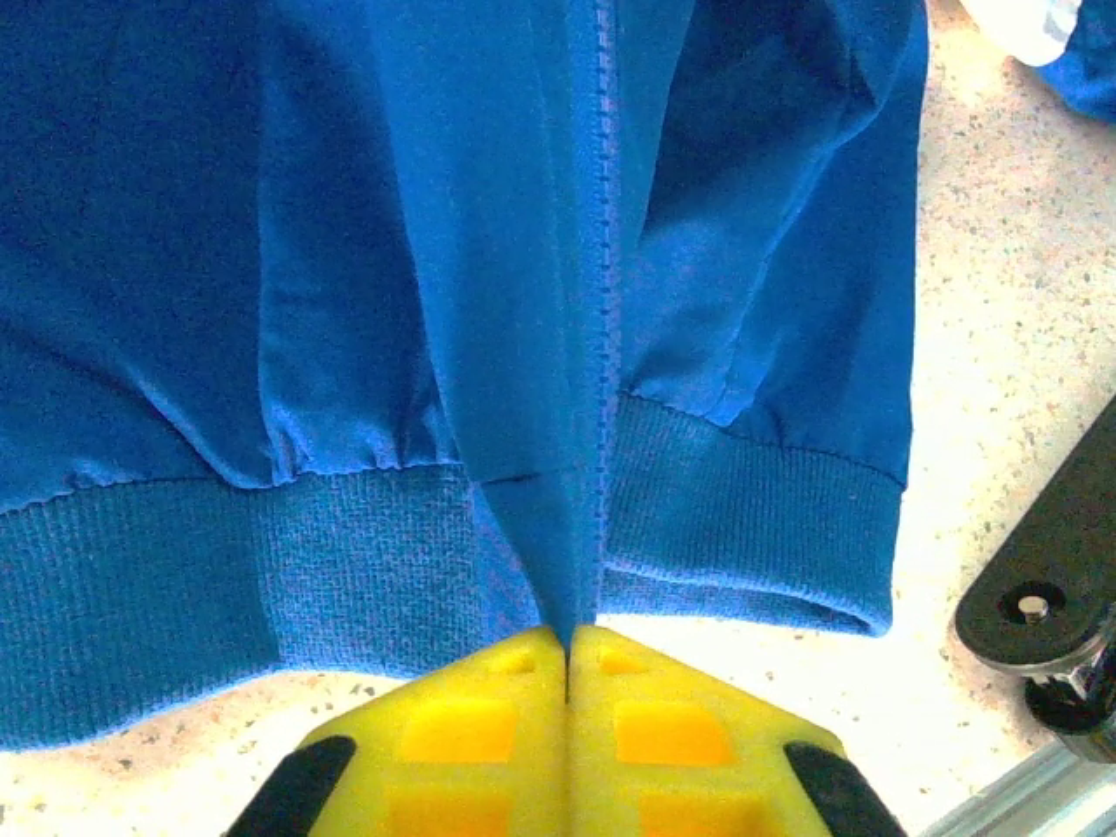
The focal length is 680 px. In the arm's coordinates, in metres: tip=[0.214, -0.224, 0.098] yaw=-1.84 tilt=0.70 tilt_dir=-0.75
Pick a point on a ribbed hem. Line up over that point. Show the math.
Ribbed hem: pixel (349, 576)
Where the gripper would land: (471, 610)
Offset right in the picture ~ -0.025 m
Offset up in the picture ~ 0.007 m
Picture right, in the arm's axes = (cos(yaw), sin(yaw)) = (cos(-1.84), sin(-1.84)) = (-0.266, -0.964)
Picture up, in the arm's axes = (-sin(yaw), cos(yaw)) = (0.964, -0.266)
Move = offset right * picture right + offset up * picture up = -0.025 * (-0.266, -0.964) + 0.007 * (0.964, -0.266) = (0.013, 0.022) m
Target = tip + move = (0.214, -0.224) + (0.013, 0.022) = (0.227, -0.202) m
Length of the move = sqrt(0.013**2 + 0.022**2) = 0.026 m
Already lined up (within 0.02 m)? 0.026 >= 0.02, so no
